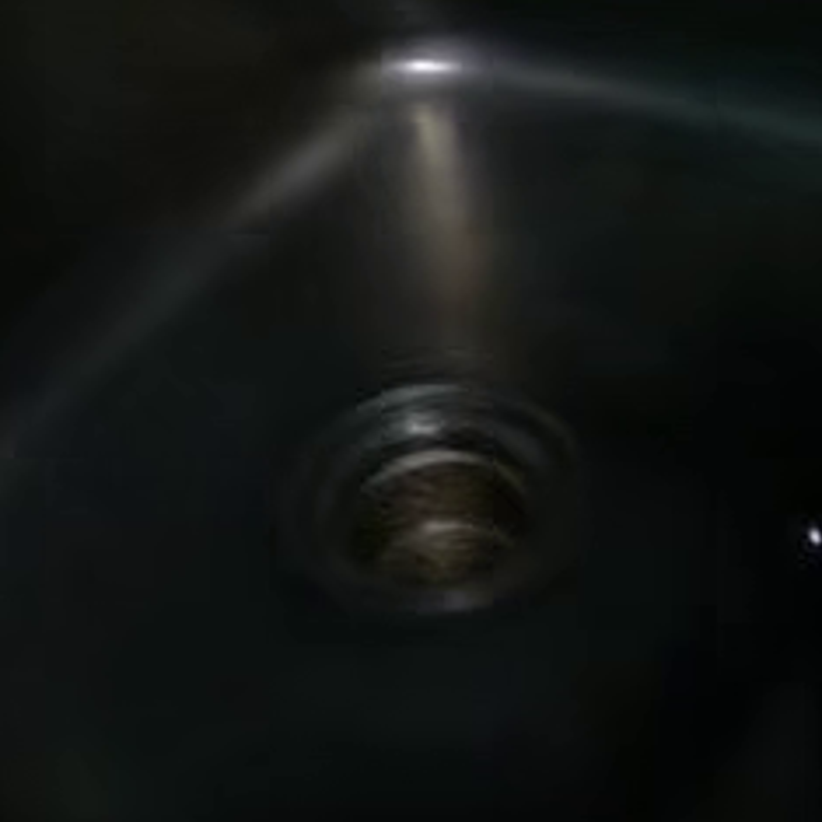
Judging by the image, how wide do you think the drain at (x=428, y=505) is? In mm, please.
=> 104 mm
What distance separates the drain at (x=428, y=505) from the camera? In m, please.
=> 0.521 m
